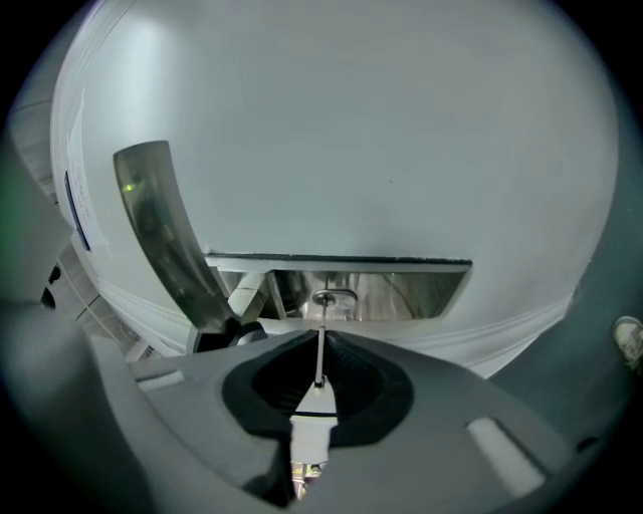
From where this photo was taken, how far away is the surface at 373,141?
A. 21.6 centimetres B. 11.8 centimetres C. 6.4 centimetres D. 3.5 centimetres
A.
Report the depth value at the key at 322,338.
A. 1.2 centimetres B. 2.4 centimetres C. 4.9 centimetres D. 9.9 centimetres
D.
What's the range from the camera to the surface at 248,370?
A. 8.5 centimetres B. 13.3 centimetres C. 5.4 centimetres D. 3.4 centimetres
C.
